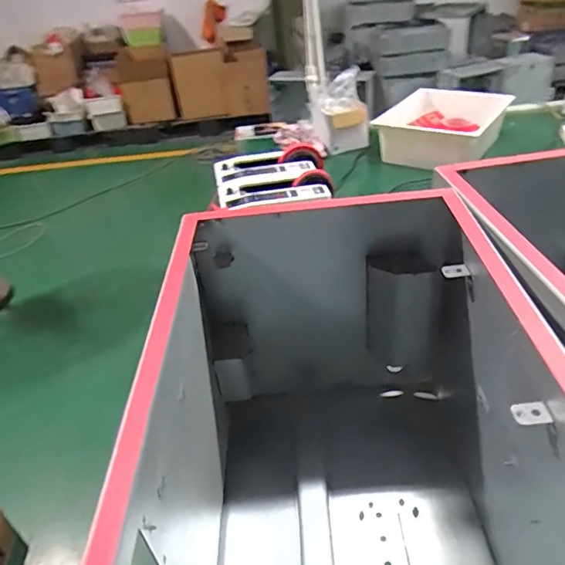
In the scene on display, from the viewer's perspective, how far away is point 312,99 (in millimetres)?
1496

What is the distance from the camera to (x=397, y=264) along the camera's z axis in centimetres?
62.4

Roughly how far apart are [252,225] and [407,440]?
383mm

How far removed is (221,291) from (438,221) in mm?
273

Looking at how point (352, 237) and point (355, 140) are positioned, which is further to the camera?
point (355, 140)

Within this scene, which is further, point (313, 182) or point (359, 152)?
point (359, 152)

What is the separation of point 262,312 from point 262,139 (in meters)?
1.10

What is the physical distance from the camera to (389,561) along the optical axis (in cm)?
53.9

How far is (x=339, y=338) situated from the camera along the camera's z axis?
70.2cm

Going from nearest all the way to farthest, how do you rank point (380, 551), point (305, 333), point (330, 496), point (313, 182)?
1. point (380, 551)
2. point (330, 496)
3. point (305, 333)
4. point (313, 182)

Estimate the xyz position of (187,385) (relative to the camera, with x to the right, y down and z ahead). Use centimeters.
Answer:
(-8.9, 9.7, 47.2)

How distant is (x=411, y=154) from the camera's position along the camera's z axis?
4.403ft

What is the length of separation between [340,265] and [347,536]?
0.31 metres

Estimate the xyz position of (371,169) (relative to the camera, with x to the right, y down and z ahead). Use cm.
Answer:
(25.0, -31.7, 141.3)

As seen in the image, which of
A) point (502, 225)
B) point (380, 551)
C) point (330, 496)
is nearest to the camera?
point (502, 225)

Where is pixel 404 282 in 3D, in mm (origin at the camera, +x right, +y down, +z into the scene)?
(143, 0, 589)

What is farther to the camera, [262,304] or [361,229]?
[262,304]

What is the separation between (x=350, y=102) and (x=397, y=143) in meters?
0.23

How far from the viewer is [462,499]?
1.940ft

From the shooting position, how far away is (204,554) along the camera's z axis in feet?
1.74

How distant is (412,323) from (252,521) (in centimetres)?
32.1

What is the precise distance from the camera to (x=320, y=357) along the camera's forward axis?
0.72 metres

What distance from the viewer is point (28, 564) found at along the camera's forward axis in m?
1.33
